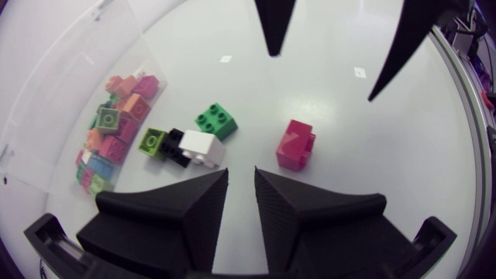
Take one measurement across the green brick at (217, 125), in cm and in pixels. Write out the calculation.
Actual span ≈ 3.6 cm
Edges: (205, 111), (227, 136)
Span in the image = √((227 - 205)² + (136 - 111)²) = 33 px
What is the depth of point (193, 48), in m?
0.312
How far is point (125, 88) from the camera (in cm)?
19.4
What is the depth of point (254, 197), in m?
0.144
